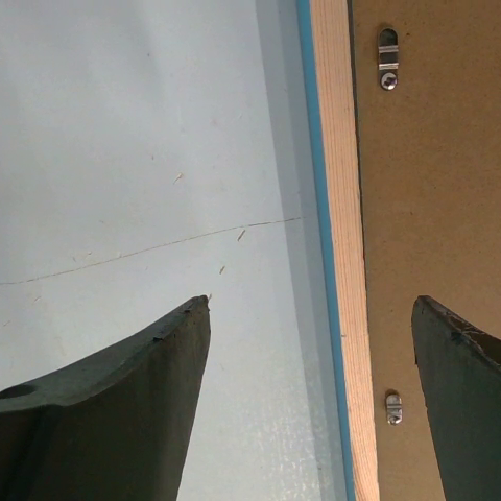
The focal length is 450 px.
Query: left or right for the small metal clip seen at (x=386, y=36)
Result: Should be right.
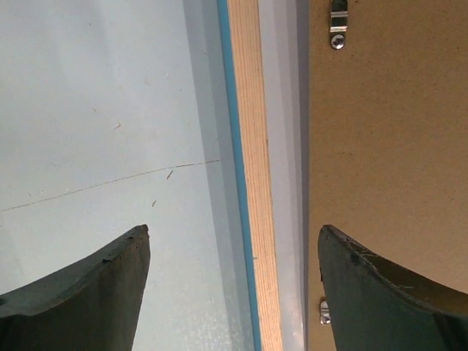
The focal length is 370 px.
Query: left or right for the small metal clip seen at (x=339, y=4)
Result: Should be right.
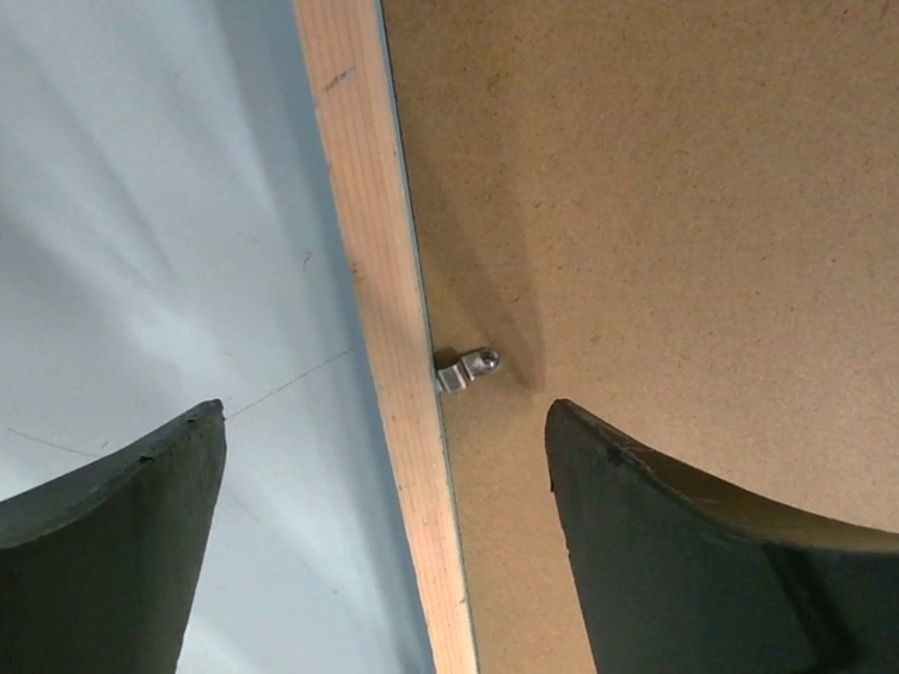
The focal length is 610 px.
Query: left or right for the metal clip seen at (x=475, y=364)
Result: Should be right.
